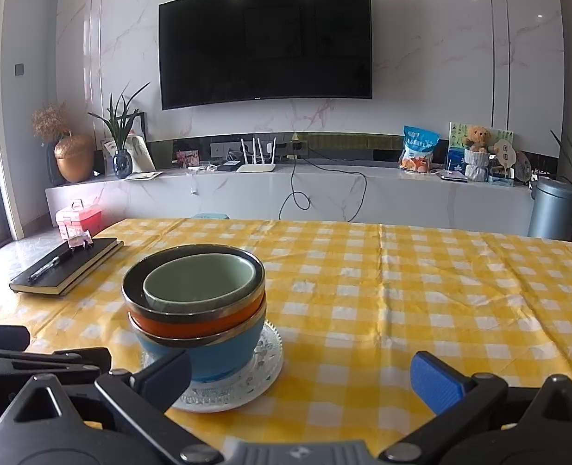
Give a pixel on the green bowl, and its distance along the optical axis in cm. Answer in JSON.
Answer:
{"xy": [199, 280], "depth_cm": 28.3}

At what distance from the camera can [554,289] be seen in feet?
1.209

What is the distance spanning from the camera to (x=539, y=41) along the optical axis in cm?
131.4

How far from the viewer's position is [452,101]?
5.121ft

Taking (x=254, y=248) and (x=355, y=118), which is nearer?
(x=254, y=248)

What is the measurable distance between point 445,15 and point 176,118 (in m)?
1.595

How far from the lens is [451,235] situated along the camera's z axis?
0.560 m

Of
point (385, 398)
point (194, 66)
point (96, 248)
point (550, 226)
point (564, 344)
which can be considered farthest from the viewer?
point (194, 66)

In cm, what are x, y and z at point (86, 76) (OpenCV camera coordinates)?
(-134.6, -109.2, 190.8)

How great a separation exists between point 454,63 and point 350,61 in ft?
1.795

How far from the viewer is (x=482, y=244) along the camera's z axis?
519 millimetres

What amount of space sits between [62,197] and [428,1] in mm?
2458

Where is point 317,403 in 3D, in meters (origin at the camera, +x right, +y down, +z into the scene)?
(0.023, 0.127, 0.237)

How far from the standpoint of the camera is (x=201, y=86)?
1717mm

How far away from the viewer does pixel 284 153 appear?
1827 millimetres

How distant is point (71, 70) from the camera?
191.9 centimetres

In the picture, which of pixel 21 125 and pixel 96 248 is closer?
pixel 96 248

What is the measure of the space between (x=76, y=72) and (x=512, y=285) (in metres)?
2.627
